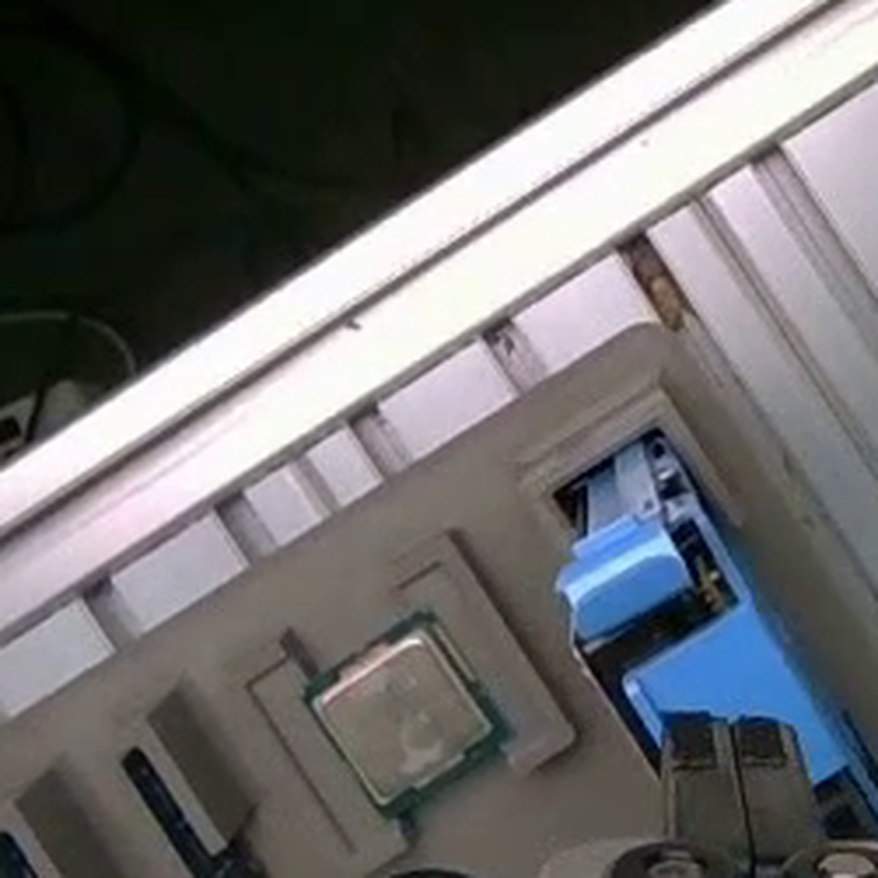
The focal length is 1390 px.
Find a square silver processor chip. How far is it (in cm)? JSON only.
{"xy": [400, 708], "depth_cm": 32.5}
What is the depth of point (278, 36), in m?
1.171
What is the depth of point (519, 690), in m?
0.329
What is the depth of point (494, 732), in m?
0.327
